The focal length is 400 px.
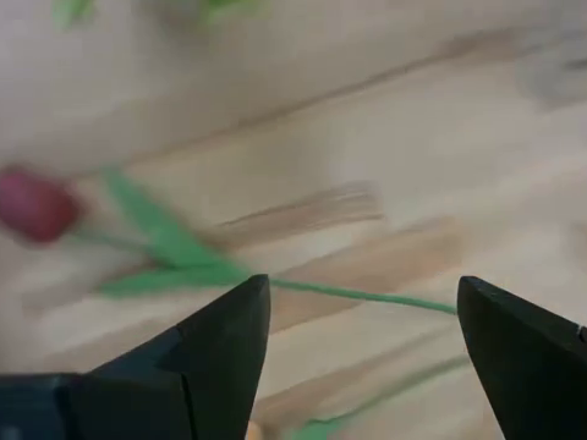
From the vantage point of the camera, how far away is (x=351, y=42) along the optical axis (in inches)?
10.85

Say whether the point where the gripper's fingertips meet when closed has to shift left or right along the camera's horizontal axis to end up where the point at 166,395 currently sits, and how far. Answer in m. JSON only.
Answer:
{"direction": "left", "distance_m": 0.036}

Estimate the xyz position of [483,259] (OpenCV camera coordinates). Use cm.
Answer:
(16.7, 3.5, 33.4)

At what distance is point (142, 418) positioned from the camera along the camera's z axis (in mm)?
47

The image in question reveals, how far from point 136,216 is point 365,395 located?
0.773 feet

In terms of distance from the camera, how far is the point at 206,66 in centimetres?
26.2

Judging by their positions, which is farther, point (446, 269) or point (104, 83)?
point (446, 269)

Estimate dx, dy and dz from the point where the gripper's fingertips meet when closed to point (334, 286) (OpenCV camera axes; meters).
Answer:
(0.013, 0.032, 0.203)

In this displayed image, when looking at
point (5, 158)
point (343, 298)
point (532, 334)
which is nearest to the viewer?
point (532, 334)

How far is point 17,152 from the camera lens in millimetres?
252

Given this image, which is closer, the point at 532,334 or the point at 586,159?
the point at 532,334

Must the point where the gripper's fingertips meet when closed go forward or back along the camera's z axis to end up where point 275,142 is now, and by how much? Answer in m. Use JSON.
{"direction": "forward", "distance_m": 0.172}

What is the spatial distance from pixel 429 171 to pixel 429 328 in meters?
0.14

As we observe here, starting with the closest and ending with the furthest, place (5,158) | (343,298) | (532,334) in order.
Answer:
(532,334) < (5,158) < (343,298)

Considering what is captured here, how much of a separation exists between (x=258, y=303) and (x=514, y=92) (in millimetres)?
312

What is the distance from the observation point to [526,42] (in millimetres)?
301

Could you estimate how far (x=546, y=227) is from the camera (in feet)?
1.12

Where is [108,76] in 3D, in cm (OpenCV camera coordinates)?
(-11.2, -8.8, 25.3)

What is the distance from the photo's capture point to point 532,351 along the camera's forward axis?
0.225 ft

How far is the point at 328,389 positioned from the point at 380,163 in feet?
0.63

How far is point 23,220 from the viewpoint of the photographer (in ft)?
0.80

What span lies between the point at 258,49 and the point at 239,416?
240 millimetres

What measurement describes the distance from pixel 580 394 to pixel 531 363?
1.2cm

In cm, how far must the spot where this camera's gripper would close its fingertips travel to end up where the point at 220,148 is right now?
19.2

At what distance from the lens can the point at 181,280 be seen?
0.939ft

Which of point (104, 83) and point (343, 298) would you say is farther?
point (343, 298)

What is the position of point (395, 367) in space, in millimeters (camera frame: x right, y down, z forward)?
(90, 129, 338)
